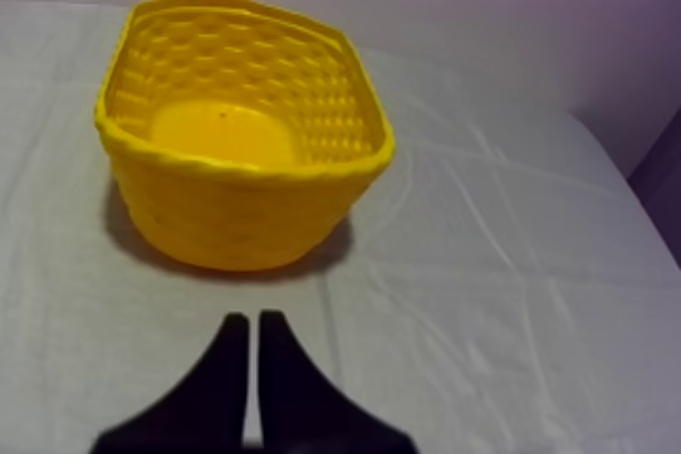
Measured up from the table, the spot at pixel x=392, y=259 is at zero centimetres.
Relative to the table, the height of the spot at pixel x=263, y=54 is six centimetres.
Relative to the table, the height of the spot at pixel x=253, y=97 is two centimetres.
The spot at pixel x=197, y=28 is eight centimetres above the table.
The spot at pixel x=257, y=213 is seven centimetres above the table.
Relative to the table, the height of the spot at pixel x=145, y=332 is zero centimetres.
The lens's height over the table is twenty-six centimetres.
